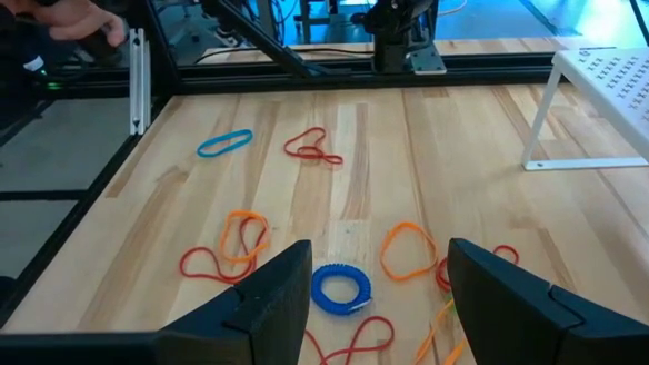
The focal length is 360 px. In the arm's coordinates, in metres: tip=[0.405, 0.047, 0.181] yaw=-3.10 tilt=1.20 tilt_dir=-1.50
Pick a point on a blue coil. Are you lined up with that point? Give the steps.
Blue coil: pixel (338, 286)
Where the gripper would land if lowered vertically: below the image
Gap right in the image ≈ -0.041 m
Gap up in the image ≈ 0.118 m
Image right, in the arm's axes = (cos(yaw), sin(yaw)) = (cos(-3.10), sin(-3.10)) = (-0.999, -0.042)
Image up, in the arm's axes = (-sin(yaw), cos(yaw)) = (0.042, -0.999)
Move = gap right * image right + gap up * image up = -0.041 * (-0.999, -0.042) + 0.118 * (0.042, -0.999) = (0.046, -0.116) m
Target = tip + move = (0.405, 0.047) + (0.046, -0.116) = (0.451, -0.069) m
Length of the move = sqrt(0.046^2 + (-0.116)^2) = 0.125 m
Lined up (within 0.02 m)? 0.125 >= 0.02, so no
